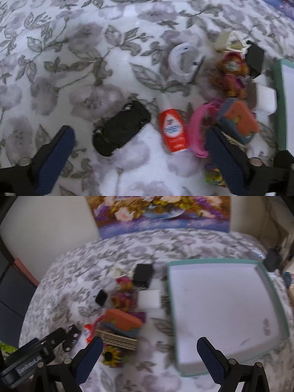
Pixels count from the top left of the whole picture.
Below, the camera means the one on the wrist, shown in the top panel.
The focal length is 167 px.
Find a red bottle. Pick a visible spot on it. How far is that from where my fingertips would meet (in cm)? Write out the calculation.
Where the fingertips would meet: pixel (138, 124), depth ~ 13.1 cm
Red bottle: pixel (172, 129), depth ~ 18.3 cm
Forward = object depth - fingertip depth = 18.3 - 13.1 = 5.2 cm
Right of the fingertips ~ 3.9 cm
Down from the fingertips ~ 2.1 cm
Straight-line distance = sqrt(forward**2 + right**2 + down**2) = sqrt(5.2**2 + 3.9**2 + 2.1**2) = 6.8 cm
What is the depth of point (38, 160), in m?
0.069
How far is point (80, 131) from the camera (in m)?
0.197
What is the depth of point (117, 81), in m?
0.229
